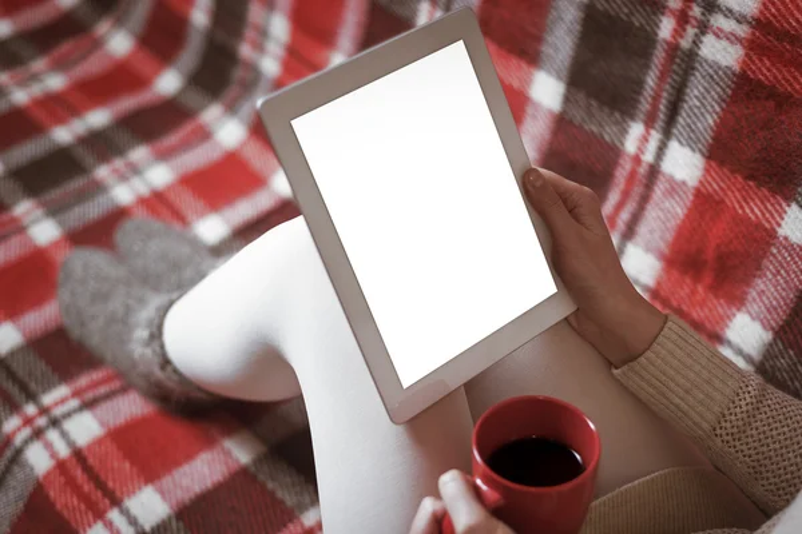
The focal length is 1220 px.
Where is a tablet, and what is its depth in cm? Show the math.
Location: (419, 210)
Endpoints: (378, 50), (463, 382)
Size in the image = √((463 − 378)² + (382 − 50)²) = 343 px
Physical size ≈ 22.4 cm
Depth = focal length × physical size ÷ size in the image = 1220 × 22.4 ÷ 343 = 79.7 cm
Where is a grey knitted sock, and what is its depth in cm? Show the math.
Location: (123, 326)
Endpoints: (68, 256), (190, 409)
Size in the image = √((190 − 68)² + (409 − 256)²) = 196 px
Physical size ≈ 17.3 cm
Depth = focal length × physical size ÷ size in the image = 1220 × 17.3 ÷ 196 = 107.7 cm
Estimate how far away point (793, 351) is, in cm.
97.0
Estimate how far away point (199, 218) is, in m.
1.263
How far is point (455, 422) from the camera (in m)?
0.834
